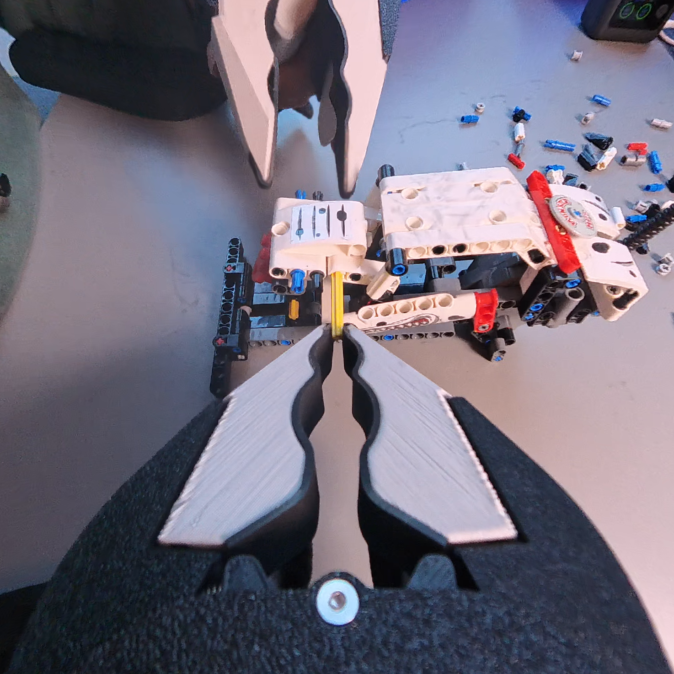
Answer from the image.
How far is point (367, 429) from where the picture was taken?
Approximately 10.4 cm.
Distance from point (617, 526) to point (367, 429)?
Estimated: 15.6 cm.
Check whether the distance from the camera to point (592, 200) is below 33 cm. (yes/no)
yes
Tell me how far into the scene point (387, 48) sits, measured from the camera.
The depth is 18.7 cm.
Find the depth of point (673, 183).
29.7 cm.
